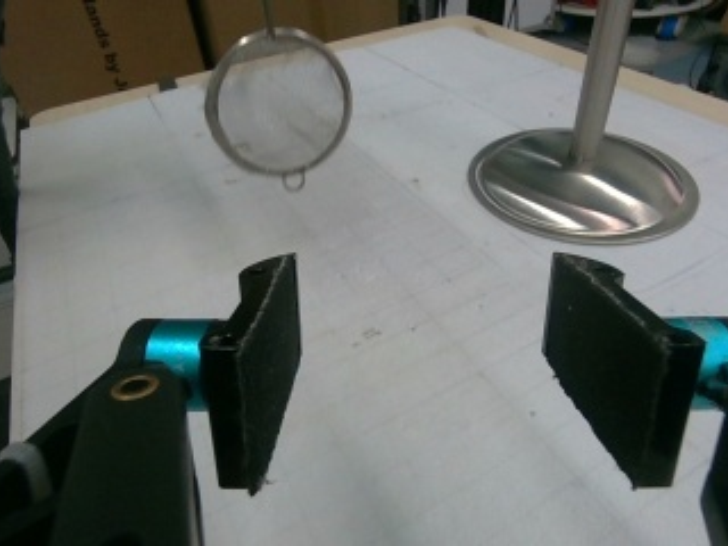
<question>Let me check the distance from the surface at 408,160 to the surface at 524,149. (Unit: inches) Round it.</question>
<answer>Approx. 3 inches</answer>
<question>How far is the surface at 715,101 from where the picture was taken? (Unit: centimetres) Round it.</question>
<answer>Approx. 42 centimetres</answer>
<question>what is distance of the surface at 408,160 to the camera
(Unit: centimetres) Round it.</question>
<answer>Approx. 38 centimetres</answer>
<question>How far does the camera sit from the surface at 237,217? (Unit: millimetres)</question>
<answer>Approx. 336 millimetres</answer>
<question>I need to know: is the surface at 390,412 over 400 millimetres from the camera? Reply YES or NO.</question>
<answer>NO</answer>
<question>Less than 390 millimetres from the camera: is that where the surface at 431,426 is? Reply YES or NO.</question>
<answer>YES</answer>
